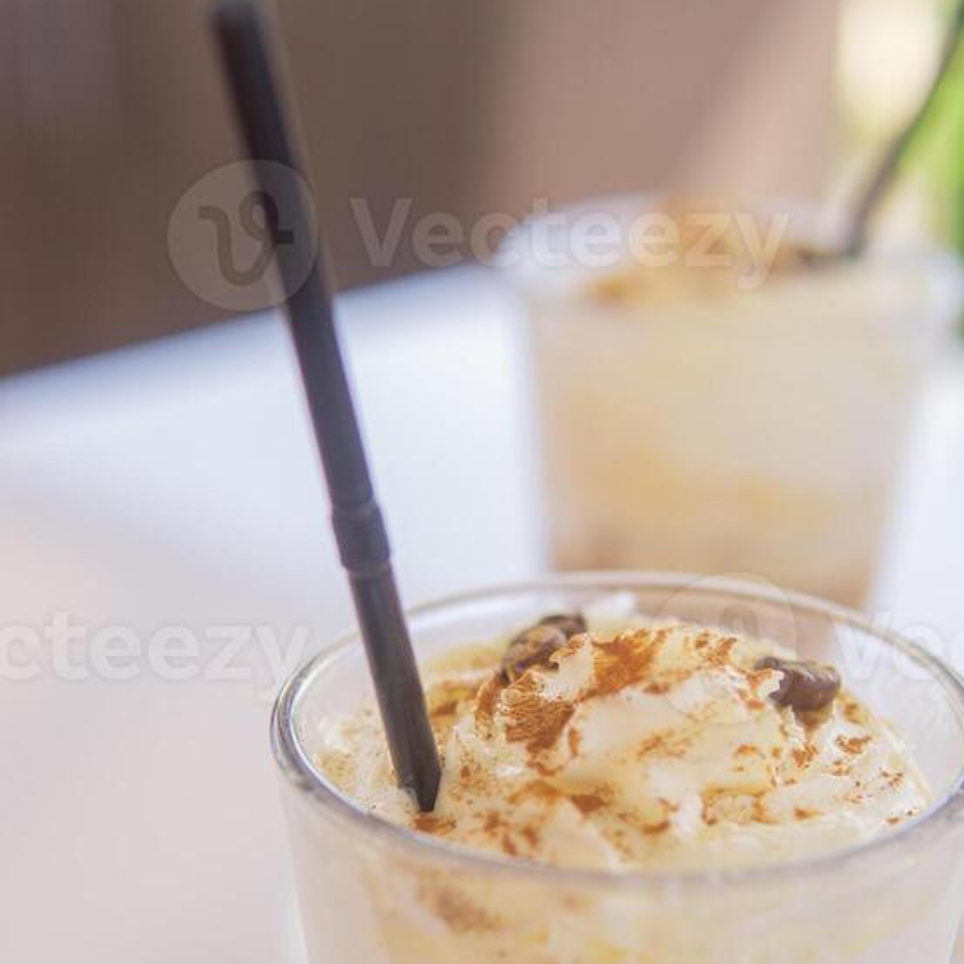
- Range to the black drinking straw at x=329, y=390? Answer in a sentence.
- The black drinking straw at x=329, y=390 lies at roughly 10.8 inches from the camera.
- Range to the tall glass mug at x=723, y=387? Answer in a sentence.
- The tall glass mug at x=723, y=387 lies at roughly 19.6 inches from the camera.
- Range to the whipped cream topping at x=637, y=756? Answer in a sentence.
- The whipped cream topping at x=637, y=756 lies at roughly 11.1 inches from the camera.
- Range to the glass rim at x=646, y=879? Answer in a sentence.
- The glass rim at x=646, y=879 lies at roughly 10.2 inches from the camera.
